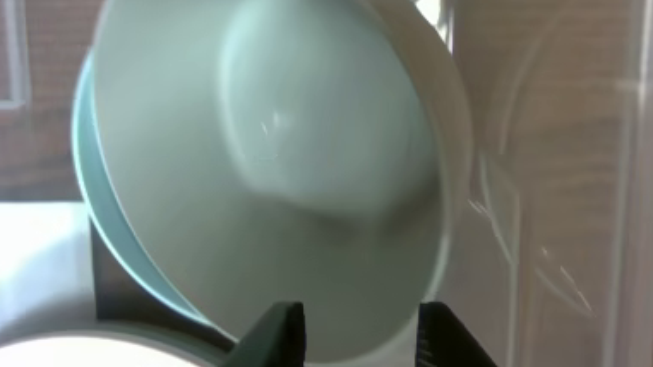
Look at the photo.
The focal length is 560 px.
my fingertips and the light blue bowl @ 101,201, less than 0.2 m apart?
Yes.
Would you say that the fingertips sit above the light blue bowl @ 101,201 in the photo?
No.
